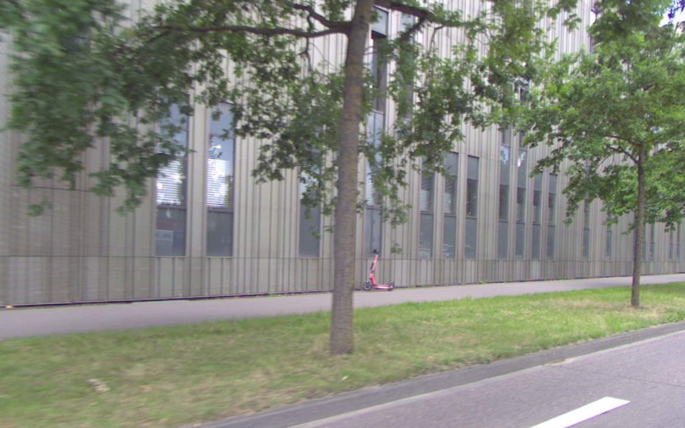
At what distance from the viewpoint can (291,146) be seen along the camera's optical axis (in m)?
11.5

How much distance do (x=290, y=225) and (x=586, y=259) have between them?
17.9 meters

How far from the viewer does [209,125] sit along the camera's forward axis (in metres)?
13.9

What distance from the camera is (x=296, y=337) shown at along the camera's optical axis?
8.94 meters

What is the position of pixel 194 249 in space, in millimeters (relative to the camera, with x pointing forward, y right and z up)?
(13479, -3510, -814)

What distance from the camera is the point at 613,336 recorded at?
9818mm

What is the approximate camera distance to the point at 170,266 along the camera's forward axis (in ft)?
42.7

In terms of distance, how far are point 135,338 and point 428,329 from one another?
15.8 ft

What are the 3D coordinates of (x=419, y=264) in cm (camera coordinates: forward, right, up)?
(1922, 255, -163)

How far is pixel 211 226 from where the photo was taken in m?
13.9

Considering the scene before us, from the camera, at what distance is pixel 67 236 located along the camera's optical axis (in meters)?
11.4

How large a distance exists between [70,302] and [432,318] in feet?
24.1

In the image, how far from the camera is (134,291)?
12392 millimetres

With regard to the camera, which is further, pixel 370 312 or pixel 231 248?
pixel 231 248

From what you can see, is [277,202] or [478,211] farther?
[478,211]

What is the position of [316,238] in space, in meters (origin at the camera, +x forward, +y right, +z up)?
(15.99, -0.74, -0.66)

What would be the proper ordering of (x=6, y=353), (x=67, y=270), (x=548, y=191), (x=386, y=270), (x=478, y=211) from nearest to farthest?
(x=6, y=353) → (x=67, y=270) → (x=386, y=270) → (x=478, y=211) → (x=548, y=191)

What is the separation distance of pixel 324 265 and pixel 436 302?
153 inches

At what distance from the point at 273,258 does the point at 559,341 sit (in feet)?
26.7

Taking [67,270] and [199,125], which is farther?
[199,125]

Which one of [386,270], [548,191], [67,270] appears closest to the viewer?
[67,270]

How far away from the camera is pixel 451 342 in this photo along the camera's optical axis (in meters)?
8.36

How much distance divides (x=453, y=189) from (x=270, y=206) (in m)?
8.29
